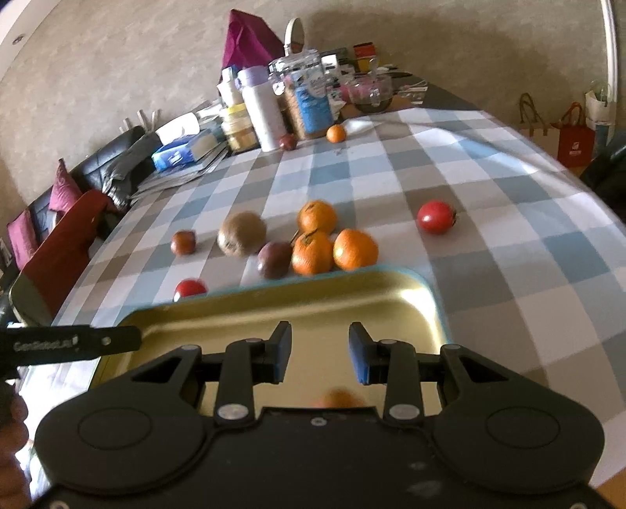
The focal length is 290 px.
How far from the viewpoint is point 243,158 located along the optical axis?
0.606 meters

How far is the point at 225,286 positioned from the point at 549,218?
0.365m

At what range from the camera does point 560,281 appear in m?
0.192

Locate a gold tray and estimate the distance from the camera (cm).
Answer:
(427,298), 19.6 cm

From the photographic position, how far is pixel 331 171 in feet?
1.439

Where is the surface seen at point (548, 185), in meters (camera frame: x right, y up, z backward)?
(0.300, 0.094, -0.288)

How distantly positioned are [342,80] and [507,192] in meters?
0.650

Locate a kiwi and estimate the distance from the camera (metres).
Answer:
[241,234], 0.300 metres

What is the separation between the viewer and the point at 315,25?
1.215 meters

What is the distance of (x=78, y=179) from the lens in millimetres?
1583

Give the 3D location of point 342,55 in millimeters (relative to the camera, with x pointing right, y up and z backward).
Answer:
(118, 1061, -1272)

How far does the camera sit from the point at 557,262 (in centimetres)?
20.7

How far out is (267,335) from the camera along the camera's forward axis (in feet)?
0.773

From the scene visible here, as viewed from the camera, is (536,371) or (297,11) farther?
(297,11)

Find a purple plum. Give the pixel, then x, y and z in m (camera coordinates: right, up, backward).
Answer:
[274,259], at (-0.043, -0.003, -0.272)

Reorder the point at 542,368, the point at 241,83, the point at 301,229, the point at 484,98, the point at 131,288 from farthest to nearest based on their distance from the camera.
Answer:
1. the point at 484,98
2. the point at 241,83
3. the point at 131,288
4. the point at 301,229
5. the point at 542,368

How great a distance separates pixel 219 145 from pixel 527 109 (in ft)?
6.124

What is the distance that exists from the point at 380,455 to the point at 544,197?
366mm

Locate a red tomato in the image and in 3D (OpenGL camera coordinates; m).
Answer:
(191, 289), at (-0.128, -0.032, -0.270)

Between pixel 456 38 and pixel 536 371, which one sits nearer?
pixel 536 371

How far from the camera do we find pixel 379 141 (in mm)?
488
